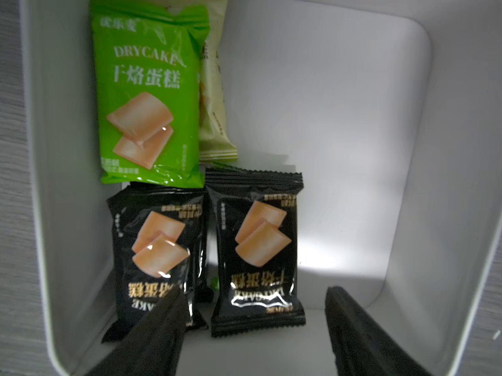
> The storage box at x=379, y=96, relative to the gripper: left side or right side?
My answer: right.
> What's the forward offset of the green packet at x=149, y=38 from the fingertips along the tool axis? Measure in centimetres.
4.5 cm forward.
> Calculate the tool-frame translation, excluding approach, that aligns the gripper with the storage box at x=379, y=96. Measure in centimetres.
The in-plane displacement from the gripper axis to the storage box at x=379, y=96 amounts to 8.1 cm to the right and 7.4 cm up.
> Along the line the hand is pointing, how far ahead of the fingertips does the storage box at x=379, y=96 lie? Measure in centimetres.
7.7 cm from the fingertips.
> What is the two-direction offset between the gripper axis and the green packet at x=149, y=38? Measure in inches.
Shift 1.7 in to the left and 3.9 in up.
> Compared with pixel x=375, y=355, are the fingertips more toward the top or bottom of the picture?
The fingertips are nearer the top of the picture than pixel x=375, y=355.
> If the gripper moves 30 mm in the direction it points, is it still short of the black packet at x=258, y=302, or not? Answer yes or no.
No
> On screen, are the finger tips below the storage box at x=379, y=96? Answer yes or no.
Yes.
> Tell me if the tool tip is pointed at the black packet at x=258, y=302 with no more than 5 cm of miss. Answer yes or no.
Yes
